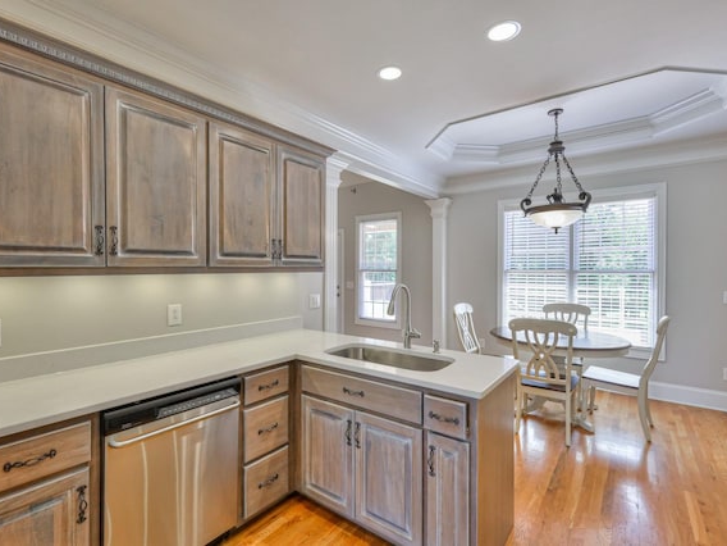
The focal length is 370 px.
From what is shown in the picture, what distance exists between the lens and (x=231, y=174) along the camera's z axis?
217 cm

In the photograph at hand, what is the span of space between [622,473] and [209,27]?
3823 millimetres

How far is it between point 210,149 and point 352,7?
104 centimetres

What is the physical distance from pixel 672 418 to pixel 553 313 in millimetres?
1401

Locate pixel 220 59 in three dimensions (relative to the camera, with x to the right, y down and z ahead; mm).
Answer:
(-865, -1288, 2200)

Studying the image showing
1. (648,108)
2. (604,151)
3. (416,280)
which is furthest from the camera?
(416,280)

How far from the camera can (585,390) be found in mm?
3612

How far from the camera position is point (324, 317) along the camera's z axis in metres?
3.29

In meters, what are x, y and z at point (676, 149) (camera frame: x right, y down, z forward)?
(3.21, -1.27, 3.91)

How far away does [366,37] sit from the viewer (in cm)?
205

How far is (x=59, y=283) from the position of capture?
179 cm

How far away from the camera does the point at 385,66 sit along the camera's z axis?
92.7 inches

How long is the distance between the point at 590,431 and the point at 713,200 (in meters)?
2.66

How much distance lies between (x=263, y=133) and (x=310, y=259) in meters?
0.91

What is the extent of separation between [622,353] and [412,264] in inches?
119

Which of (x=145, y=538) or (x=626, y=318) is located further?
(x=626, y=318)

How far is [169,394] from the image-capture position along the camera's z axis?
1623mm

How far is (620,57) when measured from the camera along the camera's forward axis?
230 cm

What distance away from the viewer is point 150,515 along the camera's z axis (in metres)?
1.54

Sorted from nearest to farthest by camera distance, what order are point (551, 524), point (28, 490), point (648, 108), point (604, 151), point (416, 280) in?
point (28, 490) → point (551, 524) → point (648, 108) → point (604, 151) → point (416, 280)

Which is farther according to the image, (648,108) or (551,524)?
(648,108)

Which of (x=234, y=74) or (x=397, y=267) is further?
(x=397, y=267)

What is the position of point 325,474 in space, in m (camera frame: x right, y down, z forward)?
(-0.22, 1.14, 2.09)
